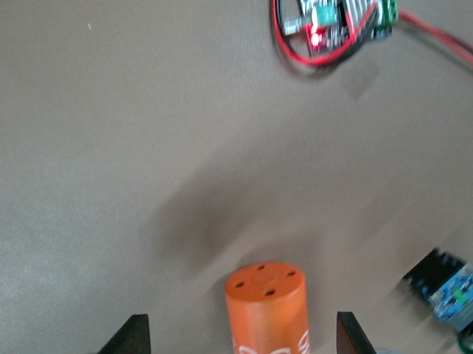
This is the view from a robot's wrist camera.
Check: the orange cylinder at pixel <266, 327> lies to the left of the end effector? no
